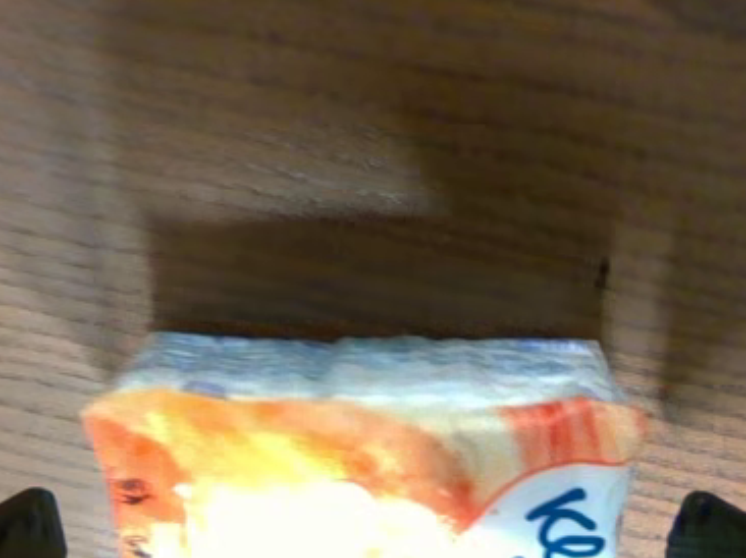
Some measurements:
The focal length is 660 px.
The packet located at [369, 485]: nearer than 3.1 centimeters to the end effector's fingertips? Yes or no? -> Yes
